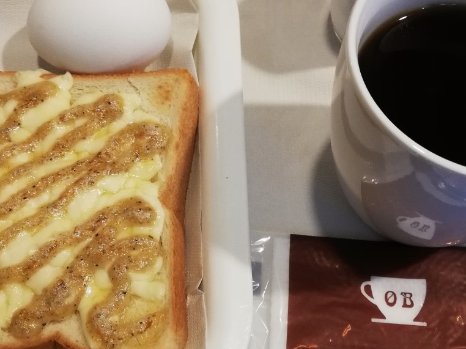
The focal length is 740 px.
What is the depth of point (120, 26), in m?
0.315
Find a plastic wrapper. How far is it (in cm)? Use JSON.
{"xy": [388, 310], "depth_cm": 29.3}
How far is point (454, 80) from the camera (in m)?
0.266
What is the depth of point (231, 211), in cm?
29.1
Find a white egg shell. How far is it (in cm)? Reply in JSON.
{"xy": [99, 22], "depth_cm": 31.4}
